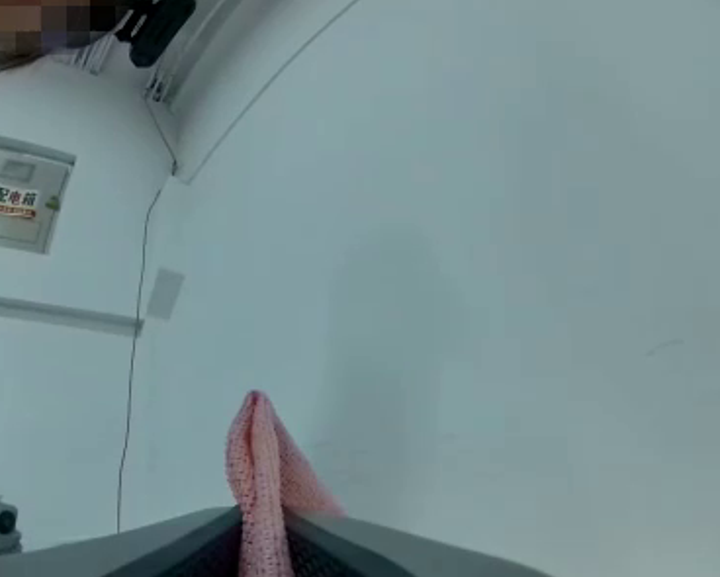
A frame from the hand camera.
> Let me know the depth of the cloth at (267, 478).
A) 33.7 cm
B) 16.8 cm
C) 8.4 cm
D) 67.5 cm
C
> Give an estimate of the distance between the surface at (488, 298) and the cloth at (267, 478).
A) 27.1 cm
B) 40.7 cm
B
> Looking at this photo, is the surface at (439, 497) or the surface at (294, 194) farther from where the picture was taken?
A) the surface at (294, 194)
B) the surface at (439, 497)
A
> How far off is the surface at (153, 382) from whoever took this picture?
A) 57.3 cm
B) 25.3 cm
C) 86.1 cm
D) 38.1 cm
C
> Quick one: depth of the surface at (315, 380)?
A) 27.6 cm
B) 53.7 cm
B
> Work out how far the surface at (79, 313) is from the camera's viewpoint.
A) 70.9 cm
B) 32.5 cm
A
